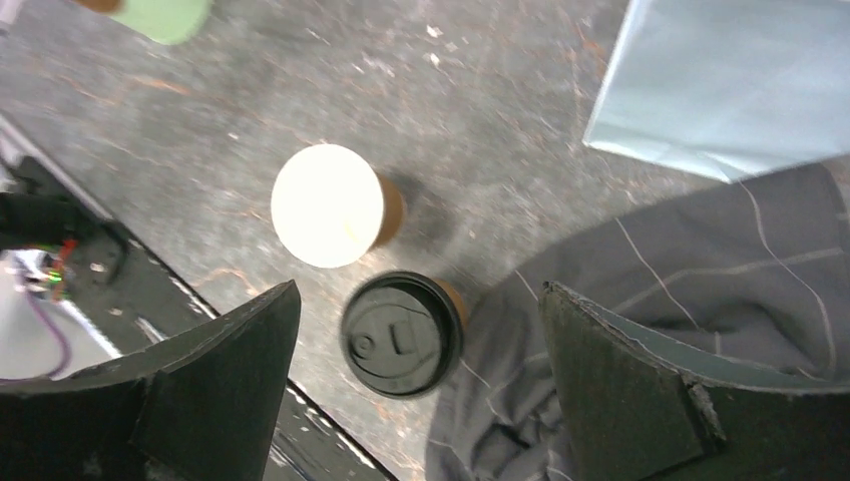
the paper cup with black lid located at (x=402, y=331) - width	84 millimetres.
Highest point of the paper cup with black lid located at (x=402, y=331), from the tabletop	106 millimetres.
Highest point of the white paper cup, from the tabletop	95 millimetres.
